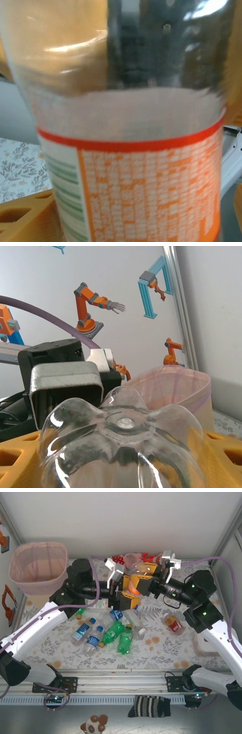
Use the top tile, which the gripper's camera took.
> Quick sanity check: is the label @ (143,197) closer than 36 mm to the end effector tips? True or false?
false
